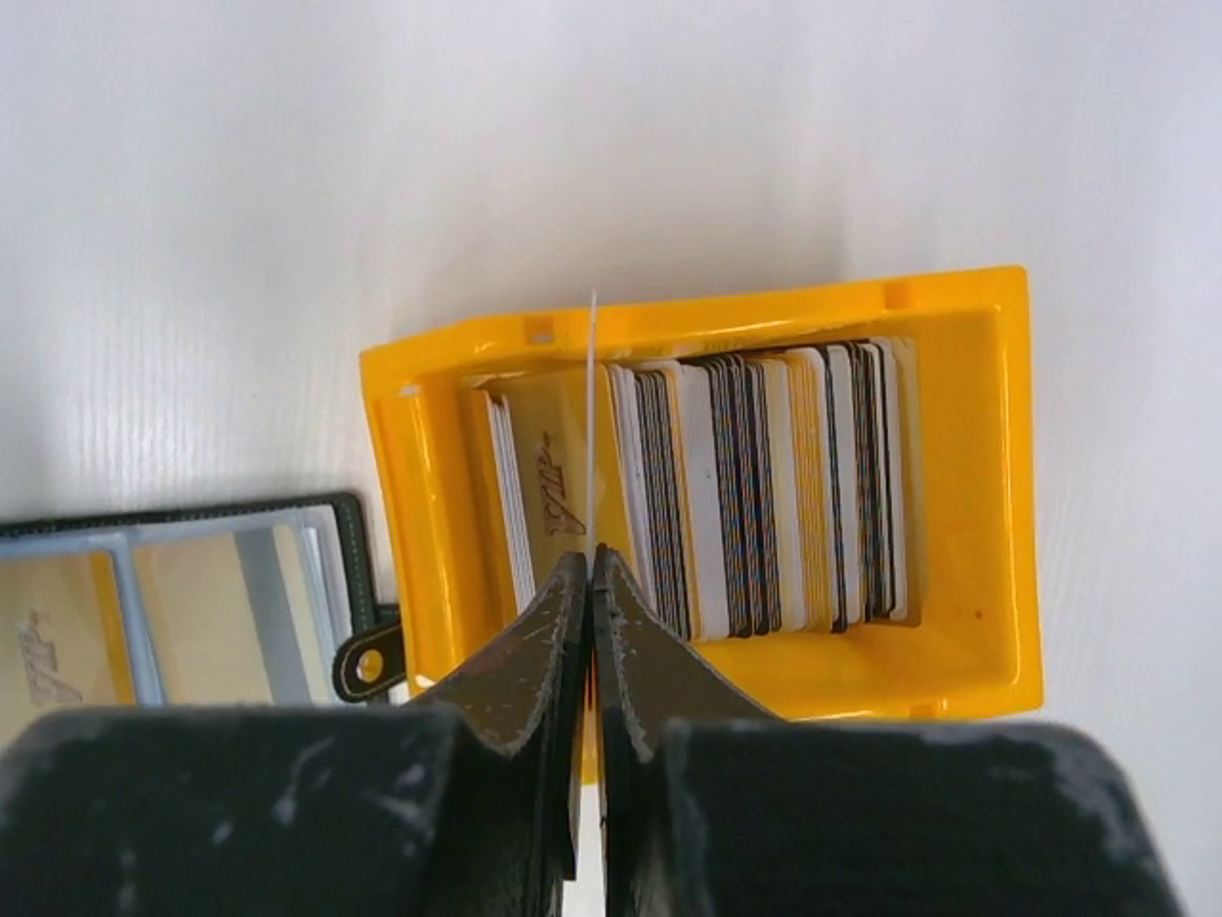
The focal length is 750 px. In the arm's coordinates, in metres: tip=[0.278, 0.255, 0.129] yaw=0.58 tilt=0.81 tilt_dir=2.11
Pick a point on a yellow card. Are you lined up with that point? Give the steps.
Yellow card: pixel (62, 621)
Where the gripper would land if lowered straight down: (582, 513)
Error right in the picture ≈ -0.172 m
Error up in the picture ≈ -0.039 m
Picture right, in the arm's axes = (cos(yaw), sin(yaw)) = (cos(0.58), sin(0.58)) = (0.836, 0.548)
Picture up, in the arm's axes = (-sin(yaw), cos(yaw)) = (-0.548, 0.836)
Move = error right × picture right + error up × picture up = -0.172 × (0.836, 0.548) + (-0.039) × (-0.548, 0.836) = (-0.122, -0.127) m
New position = tip + move = (0.278, 0.255) + (-0.122, -0.127) = (0.156, 0.128) m
Length of the move = √((-0.122)² + (-0.127)²) = 0.176 m
Lined up (within 0.02 m)? 0.176 ≥ 0.02, so no
